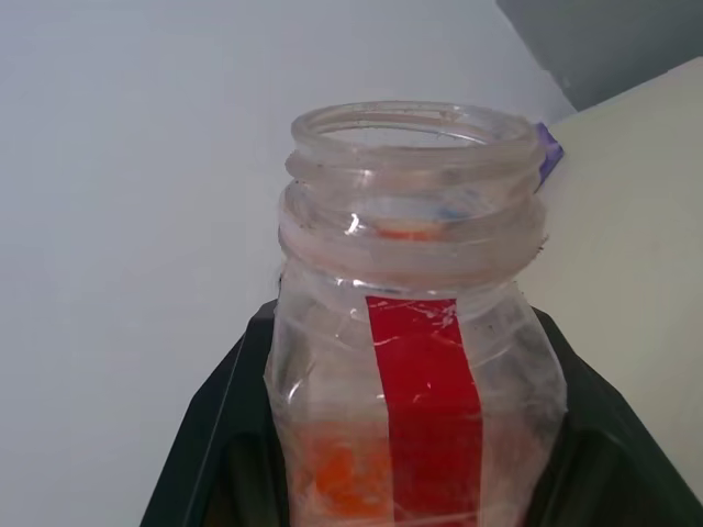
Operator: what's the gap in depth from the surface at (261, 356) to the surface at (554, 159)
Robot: Roughly 55.9 centimeters
